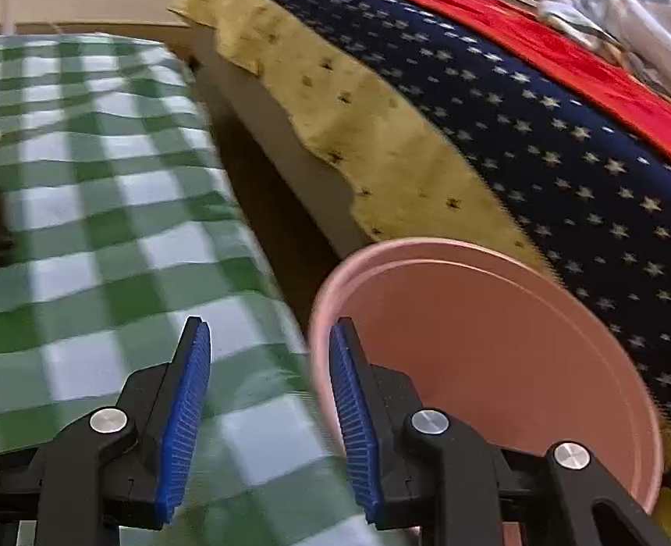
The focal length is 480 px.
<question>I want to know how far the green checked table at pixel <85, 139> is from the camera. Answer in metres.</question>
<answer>0.286 m</answer>
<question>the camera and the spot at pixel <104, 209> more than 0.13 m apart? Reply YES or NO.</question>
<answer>YES</answer>
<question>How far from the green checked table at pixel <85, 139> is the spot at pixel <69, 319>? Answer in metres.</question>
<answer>0.157 m</answer>
